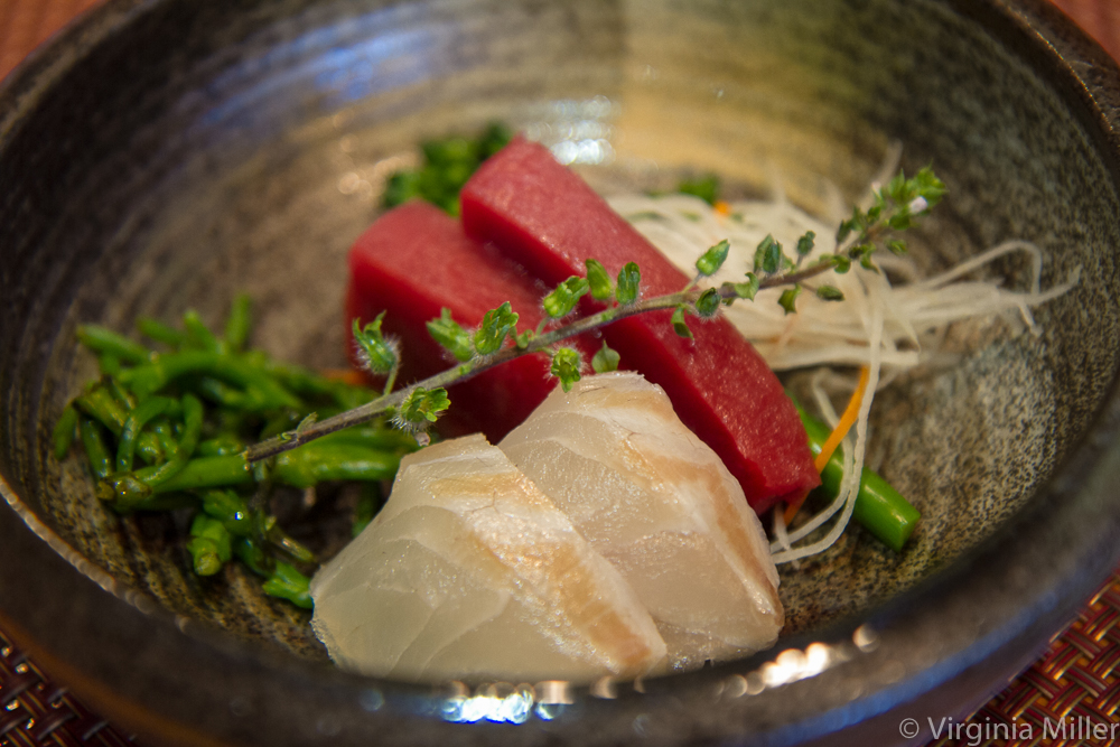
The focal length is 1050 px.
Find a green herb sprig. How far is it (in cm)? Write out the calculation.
Pixel: (626, 302)
Edges: (245, 454), (940, 196)
Span in pixels = √((940 − 245)² + (454 − 196)²) = 741 px
Real span ≈ 9.0 cm
Depth = focal length × real span / span in pixels = 1050 × 9.0 / 741 = 12.8 cm
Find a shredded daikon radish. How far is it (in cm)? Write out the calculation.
Pixel: (833, 326)
Edges: (612, 205), (1035, 333)
Span in pixels = √((1035 − 612)² + (333 − 205)²) = 442 px
Real span ≈ 6.8 cm
Depth = focal length × real span / span in pixels = 1050 × 6.8 / 442 = 16.2 cm
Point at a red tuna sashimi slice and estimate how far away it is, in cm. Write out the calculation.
Pixel: (646, 343)
Edges: (492, 158), (811, 487)
Span in pixels = √((811 − 492)² + (487 − 158)²) = 458 px
Real span ≈ 6.3 cm
Depth = focal length × real span / span in pixels = 1050 × 6.3 / 458 = 14.4 cm
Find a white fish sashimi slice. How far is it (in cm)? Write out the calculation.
Pixel: (479, 584)
Edges: (332, 560), (654, 624)
Span in pixels = √((654 − 332)² + (624 − 560)²) = 328 px
Real span ≈ 3.7 cm
Depth = focal length × real span / span in pixels = 1050 × 3.7 / 328 = 11.8 cm
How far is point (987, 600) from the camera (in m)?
0.102
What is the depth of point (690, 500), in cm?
12.0
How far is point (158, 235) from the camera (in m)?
0.178
